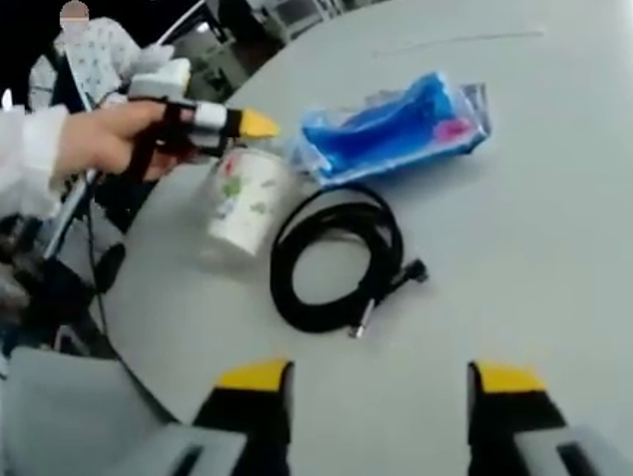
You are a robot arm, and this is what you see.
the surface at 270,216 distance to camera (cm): 26.6
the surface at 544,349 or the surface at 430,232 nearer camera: surface at 544,349
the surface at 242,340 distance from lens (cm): 22.4
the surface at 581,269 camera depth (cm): 12.3
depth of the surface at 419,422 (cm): 12.9
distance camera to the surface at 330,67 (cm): 50.9
